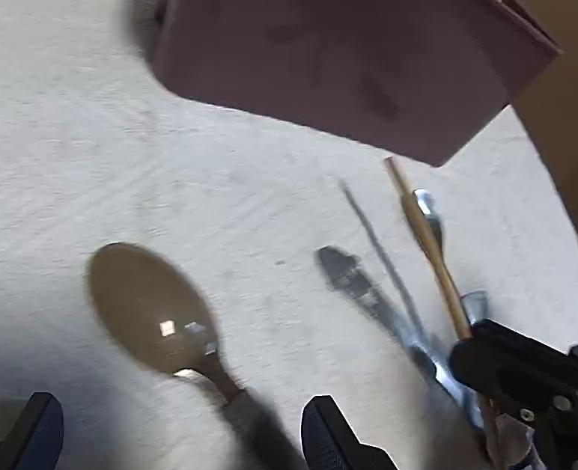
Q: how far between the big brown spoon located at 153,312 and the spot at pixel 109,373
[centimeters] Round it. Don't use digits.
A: two centimetres
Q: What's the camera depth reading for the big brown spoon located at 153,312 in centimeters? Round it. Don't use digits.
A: thirteen centimetres
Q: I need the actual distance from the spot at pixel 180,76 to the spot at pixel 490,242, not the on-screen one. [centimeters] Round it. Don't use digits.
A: nineteen centimetres
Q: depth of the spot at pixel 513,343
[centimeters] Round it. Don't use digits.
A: sixteen centimetres
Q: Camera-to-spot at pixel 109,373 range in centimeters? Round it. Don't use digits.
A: twelve centimetres
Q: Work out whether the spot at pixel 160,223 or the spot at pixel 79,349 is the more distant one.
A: the spot at pixel 160,223
